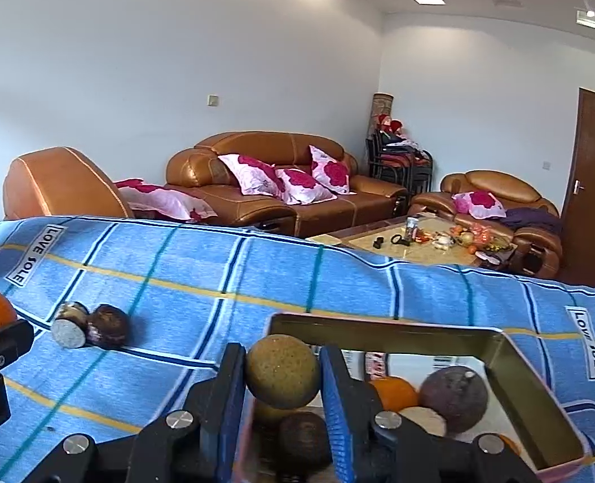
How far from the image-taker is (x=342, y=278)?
12.59 inches

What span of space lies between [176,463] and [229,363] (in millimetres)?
40

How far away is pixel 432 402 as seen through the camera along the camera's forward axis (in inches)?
7.52

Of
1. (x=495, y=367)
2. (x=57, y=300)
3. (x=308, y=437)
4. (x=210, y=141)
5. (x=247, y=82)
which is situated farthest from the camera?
(x=247, y=82)

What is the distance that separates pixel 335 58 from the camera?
136.37 inches

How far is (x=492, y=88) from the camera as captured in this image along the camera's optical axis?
3.312 metres

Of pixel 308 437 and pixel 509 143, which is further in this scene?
pixel 509 143

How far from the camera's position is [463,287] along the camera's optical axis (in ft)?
1.022

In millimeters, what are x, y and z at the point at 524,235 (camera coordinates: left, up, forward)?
(-1964, 84, 2539)

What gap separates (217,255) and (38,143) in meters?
2.112

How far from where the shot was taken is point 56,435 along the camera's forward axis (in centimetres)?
15.0

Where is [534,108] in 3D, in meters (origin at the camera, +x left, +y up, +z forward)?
(-2.694, 1.542, 3.038)

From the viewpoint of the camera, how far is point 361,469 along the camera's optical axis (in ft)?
0.200

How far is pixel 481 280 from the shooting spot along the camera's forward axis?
1.050 feet

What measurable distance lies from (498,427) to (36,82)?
2.452 m

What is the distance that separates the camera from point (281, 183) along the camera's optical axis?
7.946 feet

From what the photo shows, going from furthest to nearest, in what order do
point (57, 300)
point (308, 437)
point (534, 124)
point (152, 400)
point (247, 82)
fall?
point (534, 124)
point (247, 82)
point (57, 300)
point (152, 400)
point (308, 437)

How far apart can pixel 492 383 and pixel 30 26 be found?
2550 mm

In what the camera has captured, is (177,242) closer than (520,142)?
Yes

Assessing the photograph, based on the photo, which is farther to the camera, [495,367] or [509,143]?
[509,143]

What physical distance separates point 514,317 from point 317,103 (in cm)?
349.8

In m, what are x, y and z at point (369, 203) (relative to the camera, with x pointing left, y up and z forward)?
(-0.611, 0.327, 2.884)

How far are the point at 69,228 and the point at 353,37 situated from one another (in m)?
4.169
